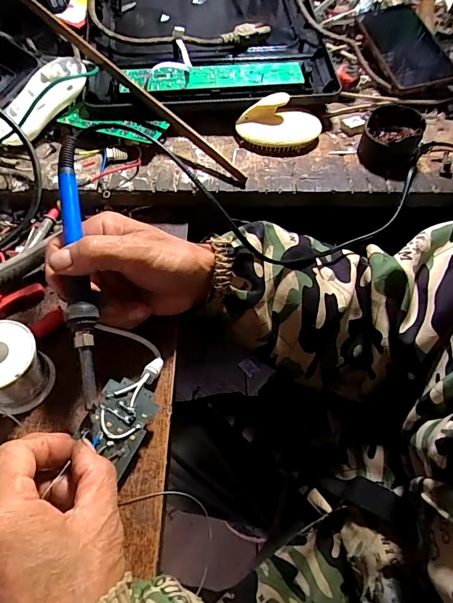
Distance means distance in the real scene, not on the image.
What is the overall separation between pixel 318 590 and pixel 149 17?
75.2cm

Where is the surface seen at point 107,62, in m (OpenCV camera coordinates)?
(-0.126, -0.253, 0.409)

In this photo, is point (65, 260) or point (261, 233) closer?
point (65, 260)

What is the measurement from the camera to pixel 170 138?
0.43m

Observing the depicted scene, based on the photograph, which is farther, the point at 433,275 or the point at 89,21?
the point at 89,21

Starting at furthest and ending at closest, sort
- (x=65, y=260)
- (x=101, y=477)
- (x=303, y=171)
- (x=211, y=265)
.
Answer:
(x=303, y=171)
(x=211, y=265)
(x=65, y=260)
(x=101, y=477)

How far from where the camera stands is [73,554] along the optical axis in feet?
0.61

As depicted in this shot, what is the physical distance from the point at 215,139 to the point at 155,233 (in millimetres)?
198

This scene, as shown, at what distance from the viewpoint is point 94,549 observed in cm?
19.4

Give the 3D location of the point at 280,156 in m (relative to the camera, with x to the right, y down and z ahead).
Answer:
(0.059, -0.159, 0.425)

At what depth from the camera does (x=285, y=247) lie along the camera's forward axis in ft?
1.15

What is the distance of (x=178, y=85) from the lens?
43.6 cm

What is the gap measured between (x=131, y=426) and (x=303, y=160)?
324 millimetres

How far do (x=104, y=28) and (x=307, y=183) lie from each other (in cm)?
31.5

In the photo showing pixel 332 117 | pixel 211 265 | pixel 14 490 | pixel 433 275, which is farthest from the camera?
pixel 332 117

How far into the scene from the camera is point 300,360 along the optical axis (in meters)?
0.38

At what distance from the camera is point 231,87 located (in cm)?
43.8

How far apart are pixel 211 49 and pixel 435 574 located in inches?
21.95

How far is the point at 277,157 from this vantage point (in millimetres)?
424

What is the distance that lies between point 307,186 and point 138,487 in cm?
31.6

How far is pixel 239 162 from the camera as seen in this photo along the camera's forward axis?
0.42m

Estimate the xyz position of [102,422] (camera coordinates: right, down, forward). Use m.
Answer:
(-0.086, 0.084, 0.268)

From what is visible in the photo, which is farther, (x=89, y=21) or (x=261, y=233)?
(x=89, y=21)
